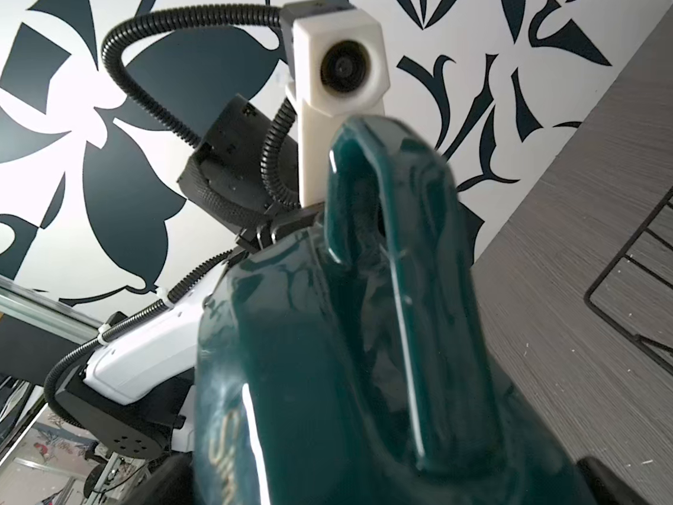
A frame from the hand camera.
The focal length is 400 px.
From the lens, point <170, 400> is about 46.2 centimeters away.
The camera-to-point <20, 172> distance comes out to 64.6 centimeters.
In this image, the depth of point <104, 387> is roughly 44.0 centimeters.
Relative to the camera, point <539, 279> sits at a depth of 51.4 centimeters.
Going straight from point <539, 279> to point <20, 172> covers 75.8 centimeters.
